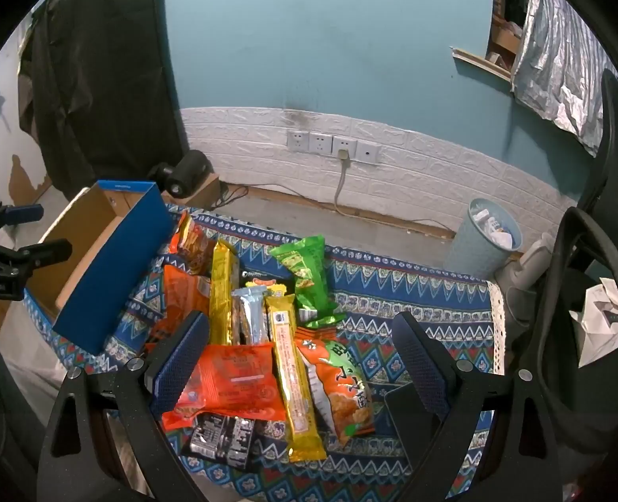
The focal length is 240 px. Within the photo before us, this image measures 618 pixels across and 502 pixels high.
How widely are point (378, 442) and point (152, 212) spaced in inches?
19.86

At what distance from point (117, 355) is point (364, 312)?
38.8cm

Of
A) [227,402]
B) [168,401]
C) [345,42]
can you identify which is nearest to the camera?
[168,401]

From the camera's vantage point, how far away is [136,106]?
60.2 cm

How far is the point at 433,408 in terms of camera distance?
0.064 metres

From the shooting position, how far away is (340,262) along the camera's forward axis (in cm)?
39.1

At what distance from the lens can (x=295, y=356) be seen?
0.889 ft

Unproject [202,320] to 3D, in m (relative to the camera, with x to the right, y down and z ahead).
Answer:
(-0.049, 0.032, 0.101)

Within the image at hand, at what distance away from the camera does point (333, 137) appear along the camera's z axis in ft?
2.582

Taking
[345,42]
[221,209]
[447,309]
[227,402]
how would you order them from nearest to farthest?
[227,402]
[447,309]
[345,42]
[221,209]

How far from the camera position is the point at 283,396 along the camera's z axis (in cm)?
24.4

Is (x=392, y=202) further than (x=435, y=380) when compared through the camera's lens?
Yes

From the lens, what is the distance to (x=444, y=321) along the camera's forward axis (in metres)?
0.332

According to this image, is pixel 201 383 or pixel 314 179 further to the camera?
pixel 314 179

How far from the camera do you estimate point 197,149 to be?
975 millimetres

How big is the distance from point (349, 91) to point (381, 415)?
2.687ft

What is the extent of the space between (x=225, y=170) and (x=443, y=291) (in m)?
1.011

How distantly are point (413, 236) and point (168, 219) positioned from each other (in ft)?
2.920

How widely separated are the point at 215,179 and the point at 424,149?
34.30 inches

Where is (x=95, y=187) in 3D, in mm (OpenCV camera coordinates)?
(-490, -145, 385)

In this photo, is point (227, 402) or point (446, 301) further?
point (446, 301)

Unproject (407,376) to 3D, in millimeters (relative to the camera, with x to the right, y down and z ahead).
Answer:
(141, 177, 292)

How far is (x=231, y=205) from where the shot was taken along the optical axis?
3.430 feet
